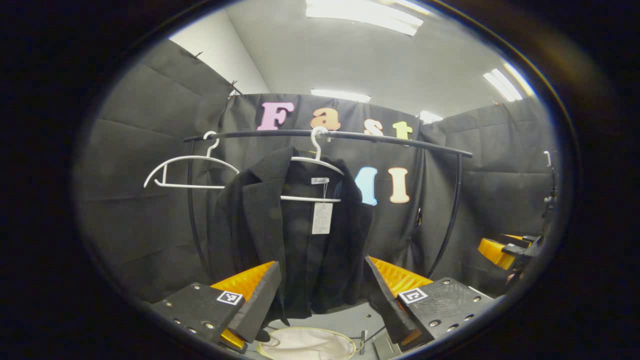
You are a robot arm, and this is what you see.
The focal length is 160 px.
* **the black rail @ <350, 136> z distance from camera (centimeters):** 34
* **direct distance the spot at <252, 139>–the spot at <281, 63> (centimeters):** 212
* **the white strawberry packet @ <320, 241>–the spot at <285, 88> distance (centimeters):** Not in the image.
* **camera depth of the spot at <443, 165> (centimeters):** 86
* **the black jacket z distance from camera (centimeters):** 35
